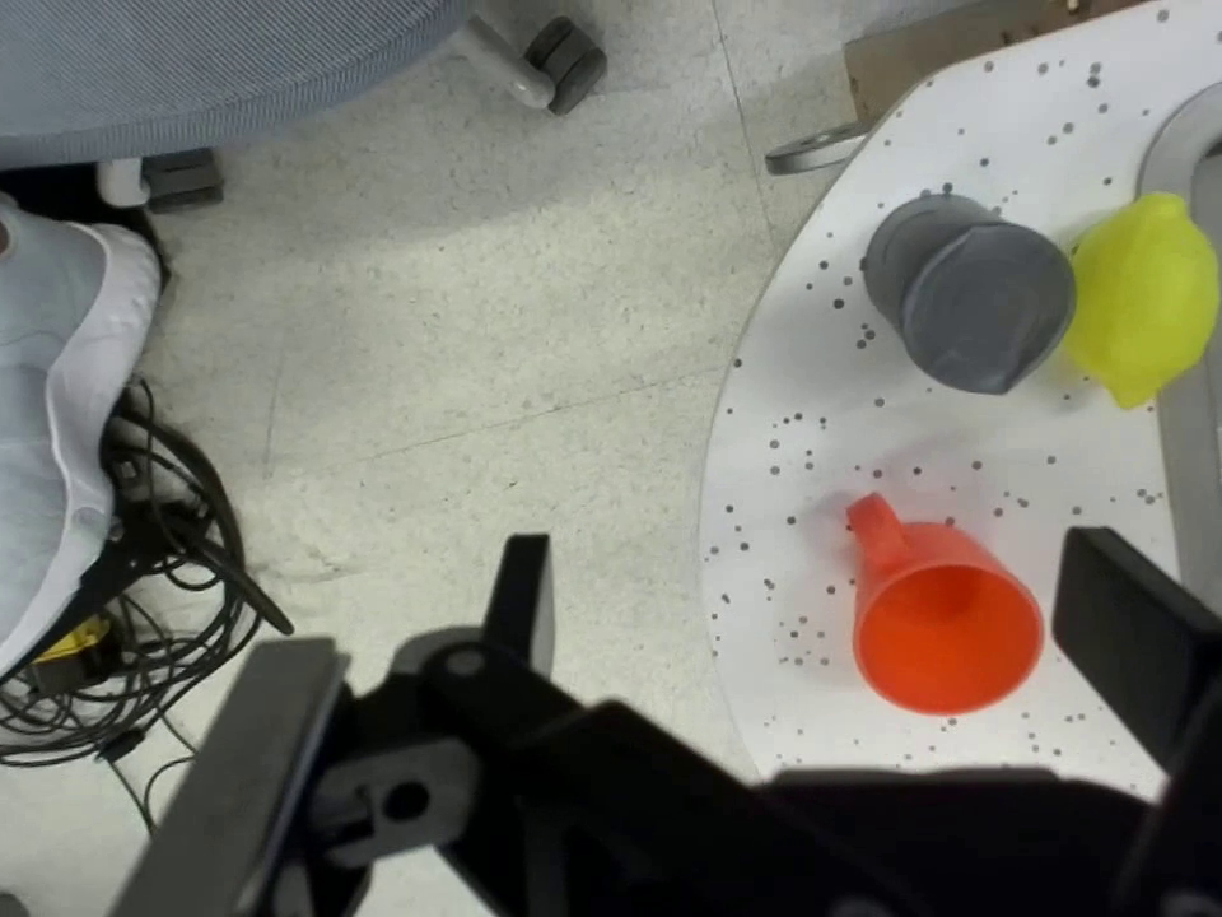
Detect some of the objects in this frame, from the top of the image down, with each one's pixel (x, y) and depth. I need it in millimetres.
yellow lemon: [1147, 277]; 252 mm
gray cup: [978, 299]; 226 mm
orange cup: [942, 628]; 294 mm

